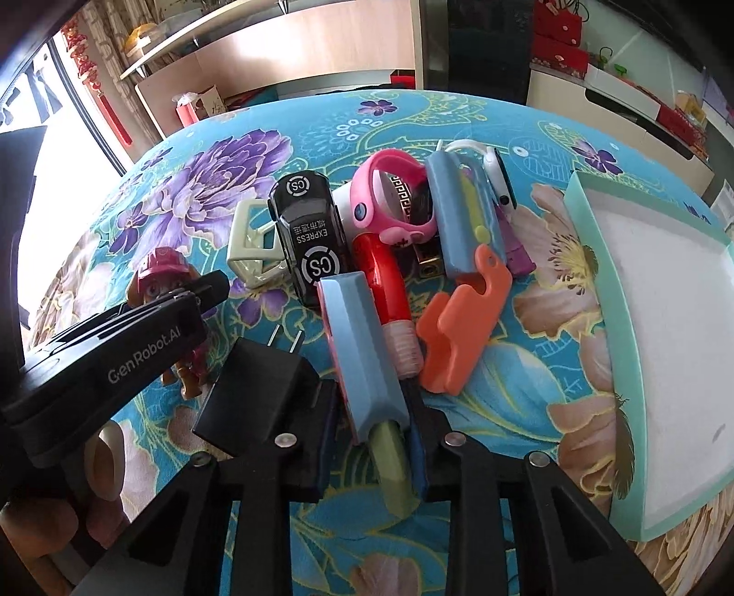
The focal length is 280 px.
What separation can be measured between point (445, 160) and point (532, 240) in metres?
0.078

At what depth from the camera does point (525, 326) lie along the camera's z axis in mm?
131

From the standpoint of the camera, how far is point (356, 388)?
0.309 feet

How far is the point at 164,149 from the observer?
0.327m

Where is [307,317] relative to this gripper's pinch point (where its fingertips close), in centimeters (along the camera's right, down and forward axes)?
(-3.3, -3.5, 2.1)

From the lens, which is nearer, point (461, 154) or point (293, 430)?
point (293, 430)

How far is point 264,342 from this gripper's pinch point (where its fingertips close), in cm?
6.2

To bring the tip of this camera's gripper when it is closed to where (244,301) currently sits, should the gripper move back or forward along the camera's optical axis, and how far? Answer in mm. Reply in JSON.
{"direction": "forward", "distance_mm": 30}

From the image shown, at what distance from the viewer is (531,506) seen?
0.049 metres

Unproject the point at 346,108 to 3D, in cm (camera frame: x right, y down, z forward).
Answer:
(-2.2, -23.5, 25.7)

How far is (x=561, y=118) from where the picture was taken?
0.225 meters

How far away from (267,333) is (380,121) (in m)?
0.232

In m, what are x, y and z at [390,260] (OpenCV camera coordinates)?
(0.012, -0.027, 0.136)

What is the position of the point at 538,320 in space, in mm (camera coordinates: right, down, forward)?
(93, 3, 131)

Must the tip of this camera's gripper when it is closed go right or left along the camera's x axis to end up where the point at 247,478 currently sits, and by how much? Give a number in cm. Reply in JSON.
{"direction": "left", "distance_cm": 3.2}

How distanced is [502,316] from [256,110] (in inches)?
16.78

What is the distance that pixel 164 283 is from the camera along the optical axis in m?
0.121

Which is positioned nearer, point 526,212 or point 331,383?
point 331,383

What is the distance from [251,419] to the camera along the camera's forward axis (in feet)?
0.314

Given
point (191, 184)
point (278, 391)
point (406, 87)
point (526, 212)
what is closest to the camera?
point (278, 391)

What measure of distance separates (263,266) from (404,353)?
0.093 meters

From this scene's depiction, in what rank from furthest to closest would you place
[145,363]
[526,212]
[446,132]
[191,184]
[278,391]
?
1. [191,184]
2. [446,132]
3. [526,212]
4. [278,391]
5. [145,363]

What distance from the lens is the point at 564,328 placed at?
12.6cm

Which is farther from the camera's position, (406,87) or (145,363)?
(406,87)

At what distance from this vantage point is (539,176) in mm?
181

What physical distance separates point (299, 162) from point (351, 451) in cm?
22.8

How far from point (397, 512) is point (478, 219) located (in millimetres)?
138
